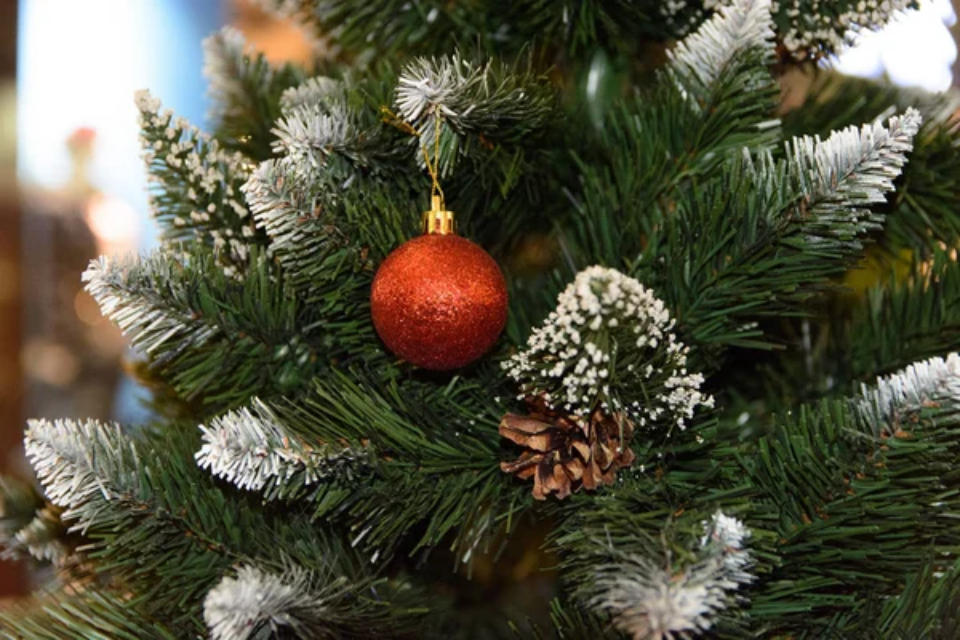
Prompt: Given 200 cm, is point (770, 378) nearer the camera than that?
[1] Yes [2] No
Response: [1]

Prompt: What's the depth of the pine cone @ (567, 448) in this frame?
[1] 57 cm [2] 33 cm
Response: [1]

Prompt: How far from the camera would you say the frosted berry sprig @ (610, 354) is?
[1] 53 cm [2] 119 cm [3] 79 cm [4] 35 cm
Response: [1]

Prompt: Estimate depth: the glittery red bauble.
[1] 104 cm [2] 55 cm
Response: [2]

Prompt: Guess how far point (551, 372) is from the lens.
[1] 53 cm [2] 26 cm
Response: [1]

Prompt: Is point (372, 423) nearer than 100 cm to the camera or not?
[1] Yes [2] No
Response: [1]

Prompt: distance from camera to point (151, 128)?
[1] 61 cm [2] 36 cm
Response: [1]

